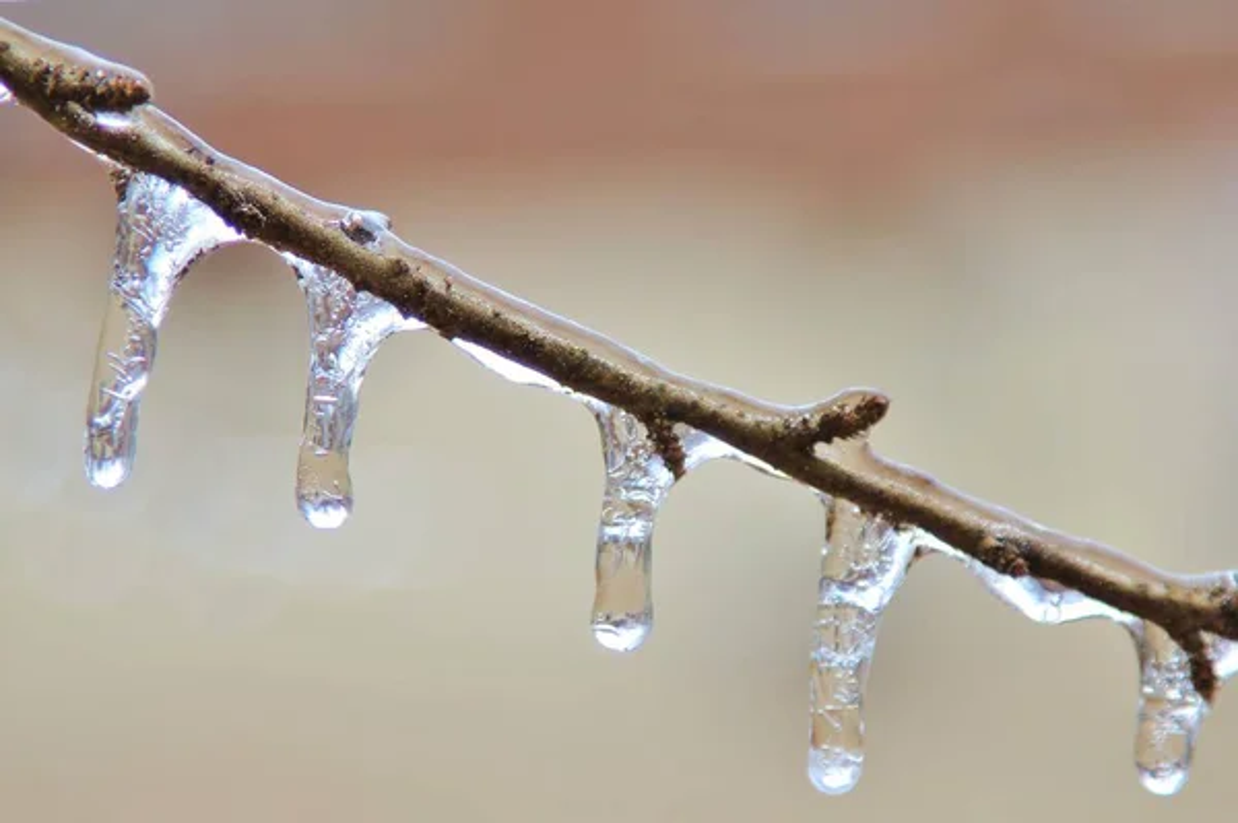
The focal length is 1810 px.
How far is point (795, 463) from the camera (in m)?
0.15
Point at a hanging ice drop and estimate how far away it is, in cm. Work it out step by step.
Pixel: (139, 310)
Edge pixels: (93, 483), (172, 186)
Span in pixels = sqrt((172 - 93)^2 + (483 - 186)^2) = 307 px
Real span: about 2.8 cm
Distance = focal length * real span / span in pixels = 1810 * 2.8 / 307 = 16.5 cm
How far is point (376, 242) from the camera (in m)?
0.15
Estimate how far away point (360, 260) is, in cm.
14.9
